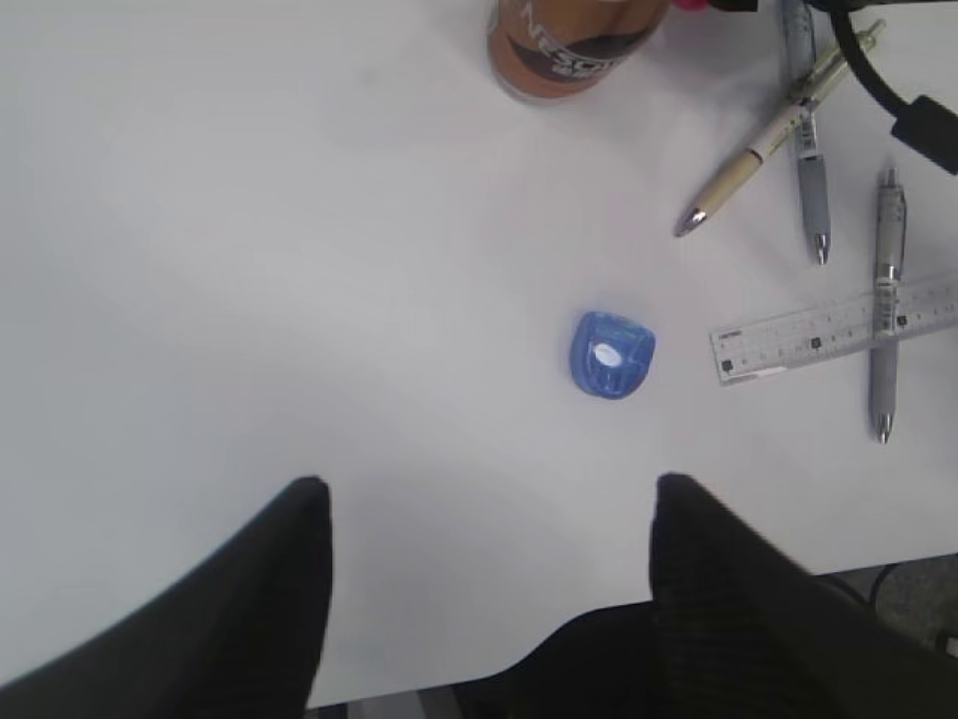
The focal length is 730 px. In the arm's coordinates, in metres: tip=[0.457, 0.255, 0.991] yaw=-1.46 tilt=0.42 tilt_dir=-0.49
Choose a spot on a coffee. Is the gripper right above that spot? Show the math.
Coffee: at (554, 48)
Where the gripper would land: (365, 389)
Error right in the image ≈ 0.067 m
Error up in the image ≈ 0.141 m
Image right, in the arm's axes = (cos(yaw), sin(yaw)) = (cos(-1.46), sin(-1.46)) = (0.111, -0.994)
Image up, in the arm's axes = (-sin(yaw), cos(yaw)) = (0.994, 0.111)
Move = error right * image right + error up * image up = 0.067 * (0.111, -0.994) + 0.141 * (0.994, 0.111) = (0.148, -0.051) m
Goal = tip + move = (0.457, 0.255) + (0.148, -0.051) = (0.605, 0.204) m
Distance to move = sqrt(0.148^2 + (-0.051)^2) = 0.157 m
Lined up (within 0.02 m)? 0.157 >= 0.02, so no
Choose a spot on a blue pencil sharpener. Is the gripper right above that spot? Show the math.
Blue pencil sharpener: at (609, 358)
Where the gripper would land: (365, 389)
Error right in the image ≈ 0.113 m
Error up in the image ≈ 0.016 m
Image right, in the arm's axes = (cos(yaw), sin(yaw)) = (cos(-1.46), sin(-1.46)) = (0.111, -0.994)
Image up, in the arm's axes = (-sin(yaw), cos(yaw)) = (0.994, 0.111)
Move = error right * image right + error up * image up = 0.113 * (0.111, -0.994) + 0.016 * (0.994, 0.111) = (0.028, -0.111) m
Goal = tip + move = (0.457, 0.255) + (0.028, -0.111) = (0.485, 0.144) m
Distance to move = sqrt(0.028^2 + (-0.111)^2) = 0.114 m
Lined up (within 0.02 m)? 0.114 >= 0.02, so no
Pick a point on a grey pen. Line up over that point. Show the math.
Grey pen: at (892, 208)
Where the gripper would land: (365, 389)
Error right in the image ≈ 0.279 m
Error up in the image ≈ 0.095 m
Image right, in the arm's axes = (cos(yaw), sin(yaw)) = (cos(-1.46), sin(-1.46)) = (0.111, -0.994)
Image up, in the arm's axes = (-sin(yaw), cos(yaw)) = (0.994, 0.111)
Move = error right * image right + error up * image up = 0.279 * (0.111, -0.994) + 0.095 * (0.994, 0.111) = (0.125, -0.267) m
Goal = tip + move = (0.457, 0.255) + (0.125, -0.267) = (0.582, -0.012) m
Distance to move = sqrt(0.125^2 + (-0.267)^2) = 0.295 m
Lined up before the move (within 0.02 m)? 0.295 >= 0.02, so no
